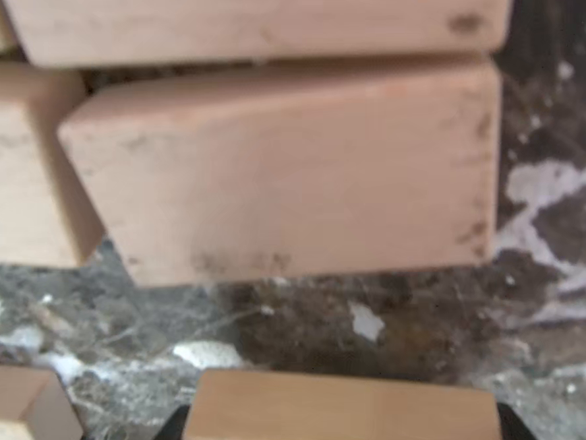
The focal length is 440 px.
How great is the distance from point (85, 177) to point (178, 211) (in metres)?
0.014

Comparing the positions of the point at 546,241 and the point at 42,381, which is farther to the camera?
the point at 42,381

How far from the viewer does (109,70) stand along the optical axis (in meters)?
0.073

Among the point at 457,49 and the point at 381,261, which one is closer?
the point at 457,49

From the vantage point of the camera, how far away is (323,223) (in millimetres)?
68

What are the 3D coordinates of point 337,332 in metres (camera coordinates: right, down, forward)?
(0.011, 0.023, 0.103)

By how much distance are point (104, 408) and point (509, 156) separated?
12.4 centimetres

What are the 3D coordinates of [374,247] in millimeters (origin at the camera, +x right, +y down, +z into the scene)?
(13, 4, 69)

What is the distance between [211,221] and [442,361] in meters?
0.066

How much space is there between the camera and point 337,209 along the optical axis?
66 millimetres

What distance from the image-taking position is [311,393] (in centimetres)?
9.0

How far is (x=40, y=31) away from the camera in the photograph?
5.7cm

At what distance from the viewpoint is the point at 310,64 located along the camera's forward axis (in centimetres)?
6.0

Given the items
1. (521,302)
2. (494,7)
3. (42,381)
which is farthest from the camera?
(42,381)

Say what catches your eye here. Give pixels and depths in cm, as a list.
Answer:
- light-wood block (341, 439): 8.6 cm

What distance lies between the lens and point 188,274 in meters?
0.078

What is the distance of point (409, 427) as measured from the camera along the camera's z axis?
8.6 centimetres
